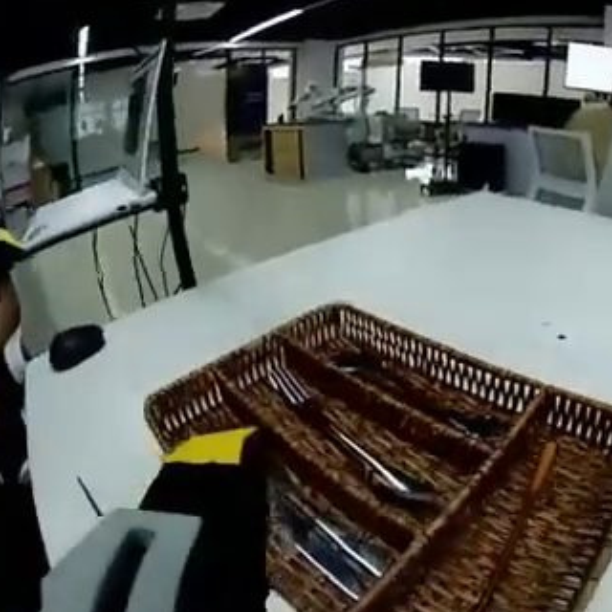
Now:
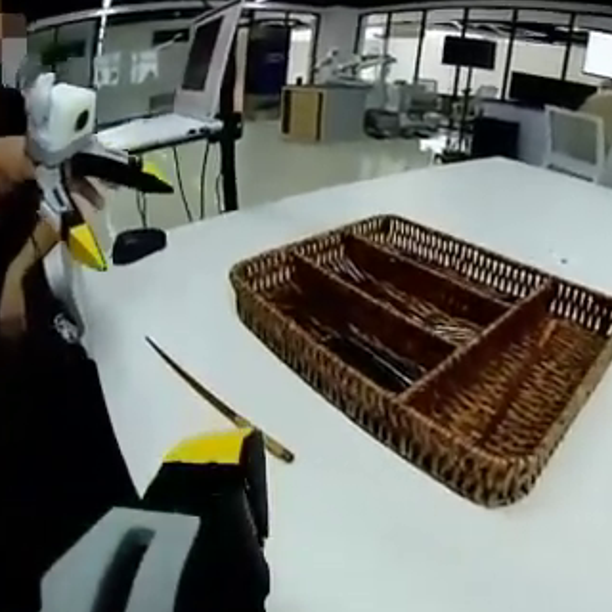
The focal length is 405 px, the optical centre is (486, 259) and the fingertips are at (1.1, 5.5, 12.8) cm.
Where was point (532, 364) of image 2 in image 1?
[525, 518]
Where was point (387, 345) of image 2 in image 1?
[334, 504]
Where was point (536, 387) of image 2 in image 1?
[531, 553]
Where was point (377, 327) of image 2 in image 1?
[319, 485]
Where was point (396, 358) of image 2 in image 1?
[347, 524]
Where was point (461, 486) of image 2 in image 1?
out of view
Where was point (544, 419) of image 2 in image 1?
[540, 603]
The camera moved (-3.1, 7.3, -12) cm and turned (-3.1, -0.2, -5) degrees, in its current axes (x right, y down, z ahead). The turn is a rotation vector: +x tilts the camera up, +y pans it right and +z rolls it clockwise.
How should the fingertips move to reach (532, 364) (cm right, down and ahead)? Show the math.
Match in image 1: (525, 518)
Lens distortion: too large to triangulate
Depth by eye ≈ 37.3 cm
Right of the camera ≈ 4.4 cm
Down from the camera ≈ 9.9 cm
From the fingertips = (right, down, depth) - fingertips = (4.4, 9.9, 37.3) - (1.1, 5.5, 12.8) = (3.3, 4.4, 24.5) cm
Between the fingers? no
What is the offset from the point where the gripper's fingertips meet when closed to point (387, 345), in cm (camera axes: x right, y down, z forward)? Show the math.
Match in image 1: (334, 504)
Lens distortion: too large to triangulate
Depth by eye ≈ 36.4 cm
Right of the camera ≈ -9.2 cm
Down from the camera ≈ 8.0 cm
From the fingertips = (right, down, depth) - fingertips = (-9.2, 8.0, 36.4) - (1.1, 5.5, 12.8) = (-10.3, 2.5, 23.6) cm
Between the fingers? no
